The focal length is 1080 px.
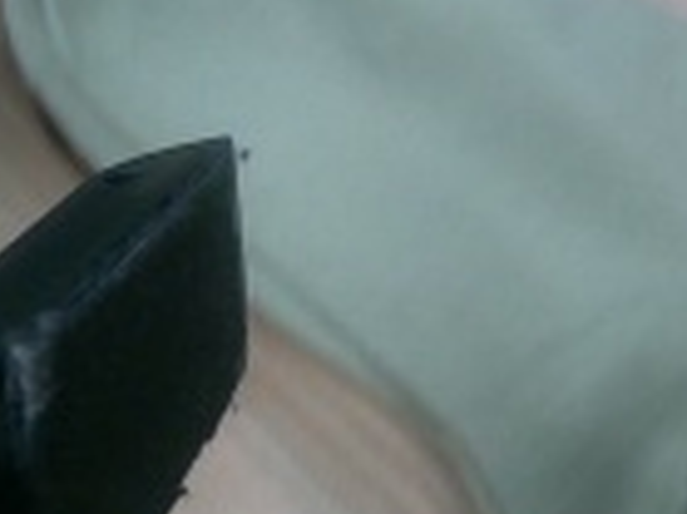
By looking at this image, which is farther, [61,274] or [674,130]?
[674,130]

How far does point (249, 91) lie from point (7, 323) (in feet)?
0.423

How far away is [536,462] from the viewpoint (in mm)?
153

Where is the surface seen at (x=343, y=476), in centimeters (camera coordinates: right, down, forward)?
(0.1, 3.1, 16.1)

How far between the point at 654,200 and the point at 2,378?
0.116 meters

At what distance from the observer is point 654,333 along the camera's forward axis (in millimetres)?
154

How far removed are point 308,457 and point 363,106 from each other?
0.060 m

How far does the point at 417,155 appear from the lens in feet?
0.592

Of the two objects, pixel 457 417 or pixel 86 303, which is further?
pixel 457 417

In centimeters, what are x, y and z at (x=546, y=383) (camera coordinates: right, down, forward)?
(3.0, 1.8, 15.7)

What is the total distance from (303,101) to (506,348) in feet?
0.196

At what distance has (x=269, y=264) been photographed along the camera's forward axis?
7.10 inches

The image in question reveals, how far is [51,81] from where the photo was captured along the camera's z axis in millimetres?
209

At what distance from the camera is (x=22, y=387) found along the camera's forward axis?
0.069 meters

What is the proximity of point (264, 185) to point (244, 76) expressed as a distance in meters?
0.024

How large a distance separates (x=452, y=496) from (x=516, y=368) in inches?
0.80

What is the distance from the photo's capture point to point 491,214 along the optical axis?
17.1 cm

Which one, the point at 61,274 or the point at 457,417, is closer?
the point at 61,274

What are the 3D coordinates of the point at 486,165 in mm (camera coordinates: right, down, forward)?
(24, -15, 175)

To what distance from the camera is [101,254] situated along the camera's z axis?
0.079 metres

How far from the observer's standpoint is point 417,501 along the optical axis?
15.6 centimetres
